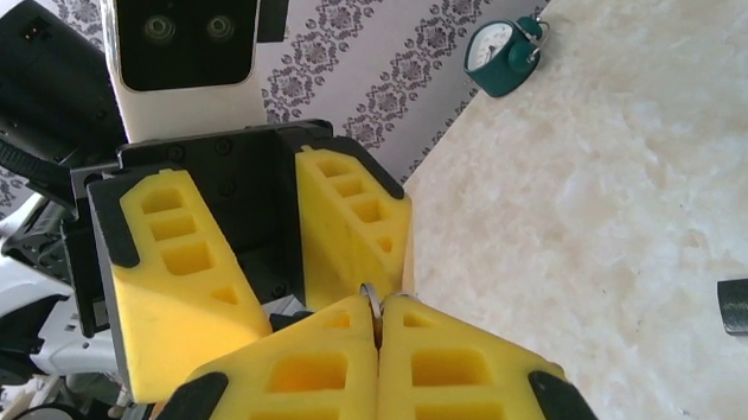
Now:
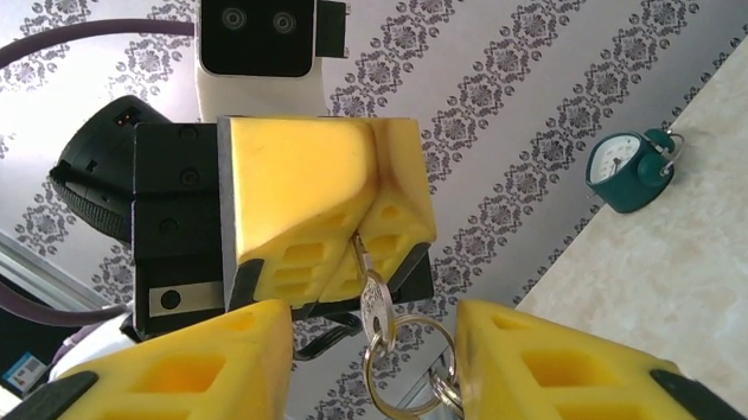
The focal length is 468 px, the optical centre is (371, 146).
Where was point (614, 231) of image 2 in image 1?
[487, 114]
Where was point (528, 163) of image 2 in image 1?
[412, 50]
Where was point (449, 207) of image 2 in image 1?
[338, 97]
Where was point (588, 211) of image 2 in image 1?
[467, 95]
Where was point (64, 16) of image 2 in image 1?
out of view
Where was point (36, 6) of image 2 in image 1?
out of view
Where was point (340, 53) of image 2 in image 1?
moved
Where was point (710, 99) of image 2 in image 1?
out of view
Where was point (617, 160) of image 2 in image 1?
[491, 48]
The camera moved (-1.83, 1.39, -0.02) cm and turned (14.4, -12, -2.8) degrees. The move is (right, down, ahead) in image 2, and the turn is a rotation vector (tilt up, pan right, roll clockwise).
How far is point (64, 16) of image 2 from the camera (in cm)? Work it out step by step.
In image 1: out of view, so can't triangulate
Depth ≈ 64.1 cm
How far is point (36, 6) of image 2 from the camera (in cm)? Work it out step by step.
In image 1: out of view, so can't triangulate
Depth ≈ 63.8 cm
